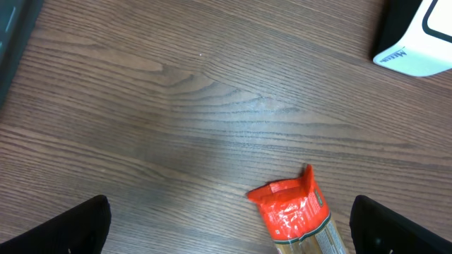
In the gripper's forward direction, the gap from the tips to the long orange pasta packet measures 0.156 meters.
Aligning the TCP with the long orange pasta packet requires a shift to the right.
